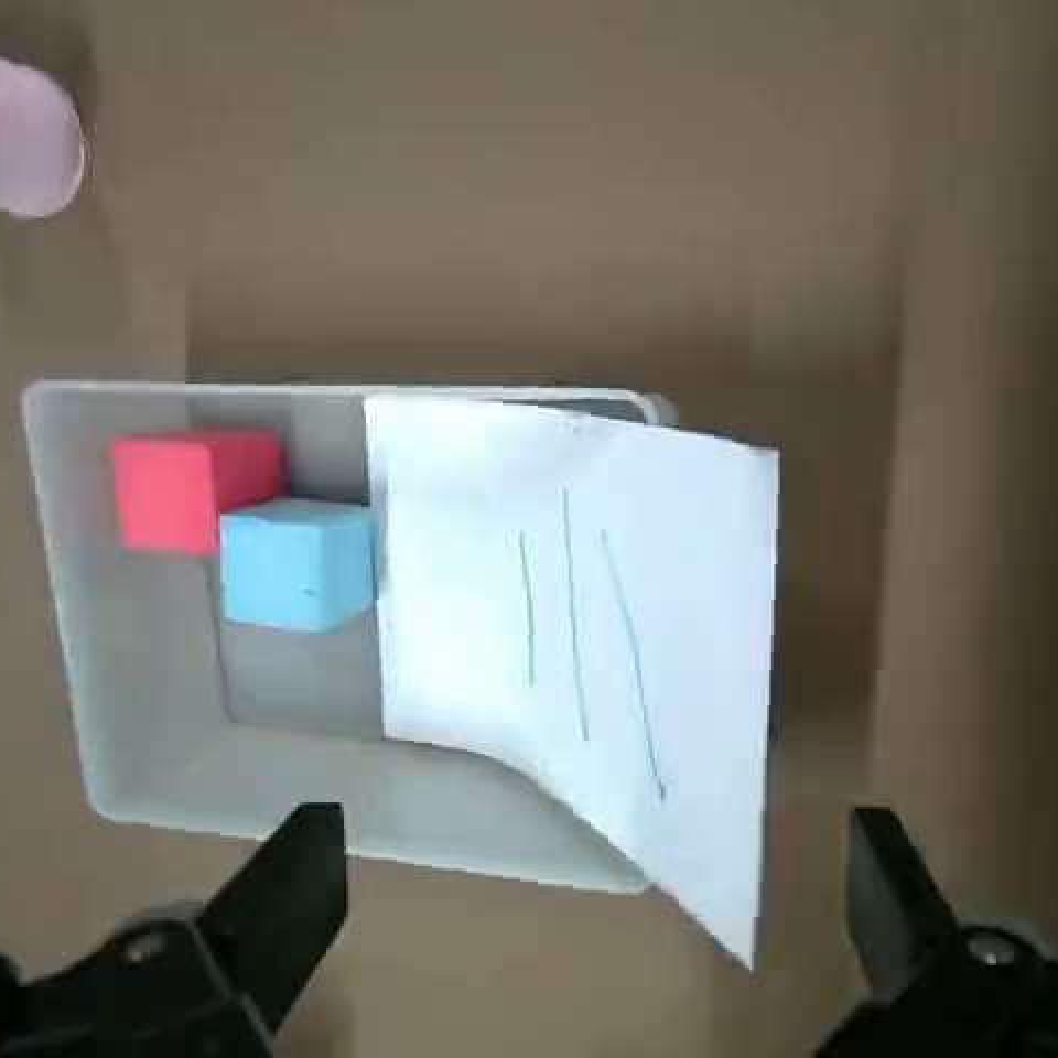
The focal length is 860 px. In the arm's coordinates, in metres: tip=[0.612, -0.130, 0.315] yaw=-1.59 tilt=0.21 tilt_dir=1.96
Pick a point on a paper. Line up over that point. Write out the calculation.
Paper: pixel (578, 563)
Where the gripper would land: (720, 582)
Offset right in the image ≈ -0.086 m
Offset up in the image ≈ -0.022 m, ignoring height (the point only appears above the landing spot because of the viewpoint)
Image right, in the arm's axes = (cos(yaw), sin(yaw)) = (cos(-1.59), sin(-1.59)) = (-0.019, -1.000)
Image up, in the arm's axes = (-sin(yaw), cos(yaw)) = (1.000, -0.019)
Move = offset right × image right + offset up × image up = -0.086 × (-0.019, -1.000) + (-0.022) × (1.000, -0.019) = (-0.020, 0.086) m
Goal = tip + move = (0.612, -0.130) + (-0.020, 0.086) = (0.592, -0.044) m
Distance to move = √((-0.020)² + 0.086²) = 0.088 m
Lined up to begin with (within 0.02 m)? 0.088 ≥ 0.02, so no
